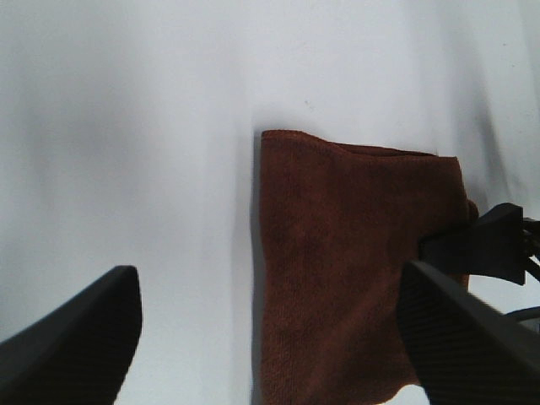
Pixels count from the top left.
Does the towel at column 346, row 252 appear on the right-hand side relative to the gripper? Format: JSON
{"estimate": true}
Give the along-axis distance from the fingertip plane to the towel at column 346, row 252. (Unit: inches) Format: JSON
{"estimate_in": 5}
